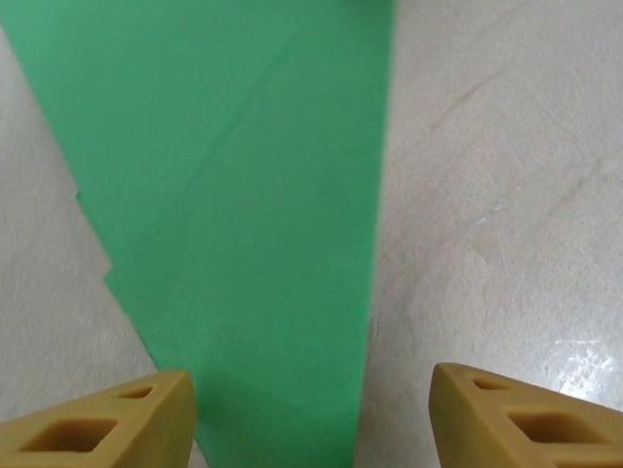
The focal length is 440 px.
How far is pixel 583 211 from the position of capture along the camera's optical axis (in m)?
0.133

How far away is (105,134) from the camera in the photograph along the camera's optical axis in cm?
13.1

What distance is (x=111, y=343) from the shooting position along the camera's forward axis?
12.6cm

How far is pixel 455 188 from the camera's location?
135 millimetres

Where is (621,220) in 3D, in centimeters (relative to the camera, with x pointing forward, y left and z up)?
(13.2, -9.4, 0.4)

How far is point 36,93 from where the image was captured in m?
0.143

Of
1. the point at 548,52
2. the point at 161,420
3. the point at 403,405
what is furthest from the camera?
the point at 548,52

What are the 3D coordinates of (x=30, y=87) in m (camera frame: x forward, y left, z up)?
(0.146, 0.096, 0.050)

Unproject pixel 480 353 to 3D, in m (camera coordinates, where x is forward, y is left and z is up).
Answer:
(0.124, -0.048, -0.034)

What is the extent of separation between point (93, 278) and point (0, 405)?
43 millimetres

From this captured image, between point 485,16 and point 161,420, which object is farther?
point 485,16

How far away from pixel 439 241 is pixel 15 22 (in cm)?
15.9

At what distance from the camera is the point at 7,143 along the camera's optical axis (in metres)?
0.141

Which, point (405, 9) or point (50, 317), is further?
point (405, 9)

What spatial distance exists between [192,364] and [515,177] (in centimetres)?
11.1

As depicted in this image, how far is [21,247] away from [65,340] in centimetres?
3.3

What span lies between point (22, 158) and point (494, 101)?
0.156 metres

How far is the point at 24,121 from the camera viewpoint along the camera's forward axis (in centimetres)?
14.3

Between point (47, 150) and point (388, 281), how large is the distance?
0.386 ft

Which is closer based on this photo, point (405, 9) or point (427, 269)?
point (427, 269)

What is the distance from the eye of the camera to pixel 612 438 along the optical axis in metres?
0.062

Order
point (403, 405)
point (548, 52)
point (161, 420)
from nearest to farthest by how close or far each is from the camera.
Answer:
point (161, 420) < point (403, 405) < point (548, 52)

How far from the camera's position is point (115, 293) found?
12.9 centimetres
